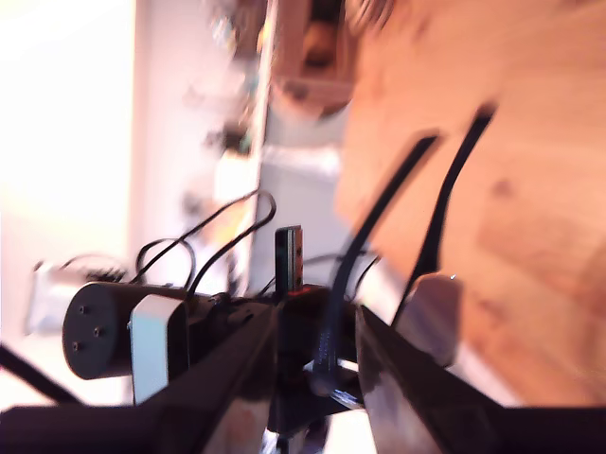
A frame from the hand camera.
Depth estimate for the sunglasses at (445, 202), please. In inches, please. 17.6 in.
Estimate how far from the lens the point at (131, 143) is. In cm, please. 326.4 cm.
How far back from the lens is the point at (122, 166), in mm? 3250 mm.
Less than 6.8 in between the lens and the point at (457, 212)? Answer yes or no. No.
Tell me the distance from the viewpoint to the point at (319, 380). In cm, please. 26.9 cm.
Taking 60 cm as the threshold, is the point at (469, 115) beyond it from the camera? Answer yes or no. No.
